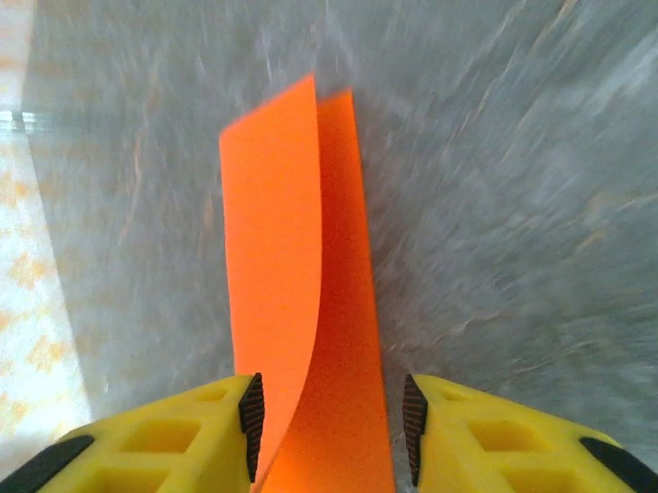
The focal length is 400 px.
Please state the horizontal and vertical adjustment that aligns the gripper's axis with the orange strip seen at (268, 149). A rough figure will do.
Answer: left 27 mm, up 34 mm
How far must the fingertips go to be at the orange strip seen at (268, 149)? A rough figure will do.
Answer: ~110 mm
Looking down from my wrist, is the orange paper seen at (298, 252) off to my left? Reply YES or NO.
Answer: YES
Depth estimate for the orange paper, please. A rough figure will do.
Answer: ~162 mm
